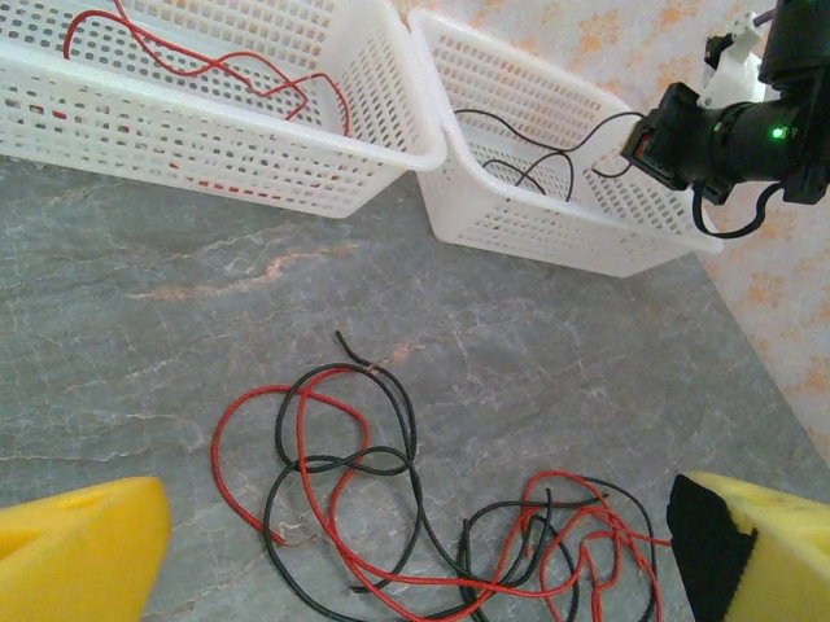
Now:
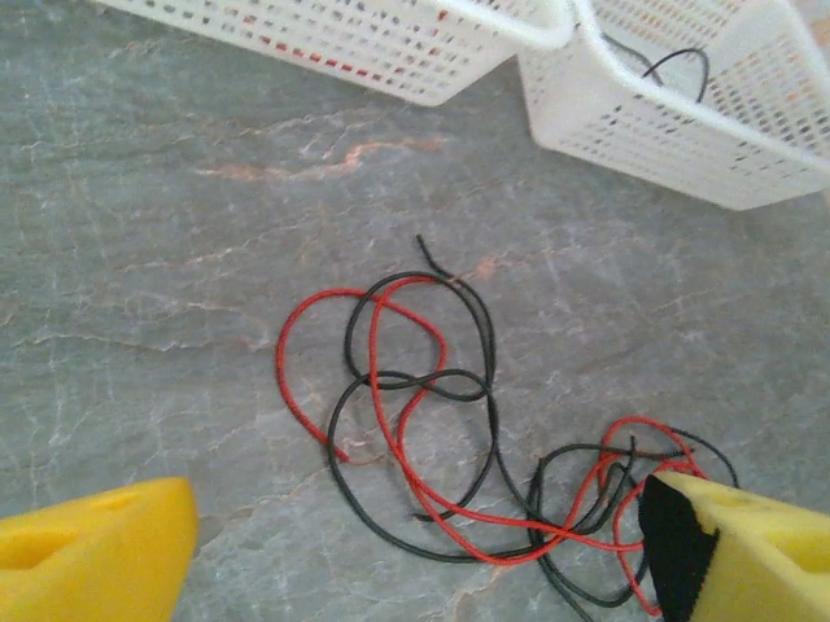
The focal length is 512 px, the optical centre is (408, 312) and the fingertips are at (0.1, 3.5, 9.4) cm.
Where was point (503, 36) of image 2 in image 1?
[388, 164]
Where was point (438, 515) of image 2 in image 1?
[374, 585]
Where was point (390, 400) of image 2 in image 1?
[320, 482]
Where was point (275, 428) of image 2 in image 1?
[213, 521]
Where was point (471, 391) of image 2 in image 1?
[395, 466]
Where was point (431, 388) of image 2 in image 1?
[358, 467]
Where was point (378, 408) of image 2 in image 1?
[308, 491]
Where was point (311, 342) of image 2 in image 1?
[244, 438]
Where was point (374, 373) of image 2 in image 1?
[302, 459]
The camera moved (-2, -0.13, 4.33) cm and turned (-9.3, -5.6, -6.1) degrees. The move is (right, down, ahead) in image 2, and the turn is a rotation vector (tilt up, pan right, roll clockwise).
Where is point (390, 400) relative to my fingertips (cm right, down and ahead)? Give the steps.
In image 1: (320, 482)
Lens distortion: small
Without the rotation = (320, 482) rotated by (9.3, 5.6, 6.1) degrees = (361, 385)
Shift in x = 361 - 390 = -29 px
Pixels from centre = 361 - 408 = -47 px
Depth = (focal length × move right - pixels from centre × move ahead) / shift = (512 × (-2) - (-47) × 4.33) / (-29) = (-1024 - (-203.51)) / (-29) = -820.49 / (-29) = 28.3 cm
Right of the camera = (x - centre x) × depth / focal length = (390 - 408) × 28.3 / 512 = -1.0 cm
Down from the camera = (y - centre y) × depth / focal length = (400 - 312) × 28.3 / 512 = 4.9 cm
Offset = (right, down, depth) - fingertips = (-1.0, 4.9, 28.3) - (0.1, 3.5, 9.4) = (-1.1, 1.4, 18.9) cm
Between the fingers? no
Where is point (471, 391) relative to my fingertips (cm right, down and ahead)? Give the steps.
In image 1: (395, 466)
Lens distortion: small
Without the rotation = (395, 466) rotated by (9.3, 5.6, 6.1) degrees = (433, 380)
Shift in x = 433 - 471 = -38 px
Pixels from centre = 433 - 408 = 25 px
Depth = (focal length × move right - pixels from centre × move ahead) / shift = (512 × (-2) - 25 × 4.33) / (-38) = (-1024 - 108.25) / (-38) = -1132.25 / (-38) = 29.8 cm
Right of the camera = (x - centre x) × depth / focal length = (471 - 408) × 29.8 / 512 = 3.7 cm
Down from the camera = (y - centre y) × depth / focal length = (391 - 312) × 29.8 / 512 = 4.6 cm
Offset = (right, down, depth) - fingertips = (3.7, 4.6, 29.8) - (0.1, 3.5, 9.4) = (3.6, 1.1, 20.4) cm
Between the fingers? no
